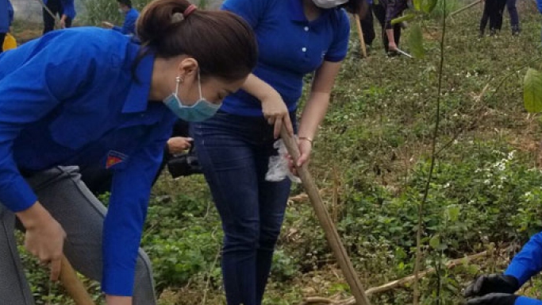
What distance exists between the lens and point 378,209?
15.4 feet

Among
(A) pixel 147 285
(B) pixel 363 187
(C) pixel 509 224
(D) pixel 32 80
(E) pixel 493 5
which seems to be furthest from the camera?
(E) pixel 493 5

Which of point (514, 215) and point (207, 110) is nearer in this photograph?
point (207, 110)

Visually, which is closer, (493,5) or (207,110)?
(207,110)

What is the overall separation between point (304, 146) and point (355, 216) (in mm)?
1947

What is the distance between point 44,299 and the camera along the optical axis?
4.19 m

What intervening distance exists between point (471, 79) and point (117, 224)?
278 inches

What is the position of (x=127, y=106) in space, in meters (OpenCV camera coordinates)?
(-0.37, -0.12, 2.20)

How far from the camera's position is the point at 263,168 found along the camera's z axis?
3007 millimetres

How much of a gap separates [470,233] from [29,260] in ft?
7.88

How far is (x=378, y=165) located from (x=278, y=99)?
3223 mm

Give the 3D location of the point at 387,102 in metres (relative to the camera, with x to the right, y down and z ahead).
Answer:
(1.16, -0.49, 7.91)

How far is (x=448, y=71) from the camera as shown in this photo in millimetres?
9511

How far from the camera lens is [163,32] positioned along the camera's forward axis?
219 centimetres

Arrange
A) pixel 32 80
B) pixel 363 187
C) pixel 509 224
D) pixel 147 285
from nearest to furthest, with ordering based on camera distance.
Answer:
pixel 32 80 → pixel 147 285 → pixel 509 224 → pixel 363 187

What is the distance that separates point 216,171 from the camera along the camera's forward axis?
289 centimetres

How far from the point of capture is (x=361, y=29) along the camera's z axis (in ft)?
36.7

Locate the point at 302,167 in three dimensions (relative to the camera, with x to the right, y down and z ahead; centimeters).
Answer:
(11, 5, 276)

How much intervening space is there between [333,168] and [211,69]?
11.0 feet

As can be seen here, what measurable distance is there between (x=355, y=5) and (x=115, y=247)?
118cm

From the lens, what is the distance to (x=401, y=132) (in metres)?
6.66

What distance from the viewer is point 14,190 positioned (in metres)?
2.09

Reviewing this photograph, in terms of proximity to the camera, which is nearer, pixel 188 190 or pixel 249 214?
pixel 249 214
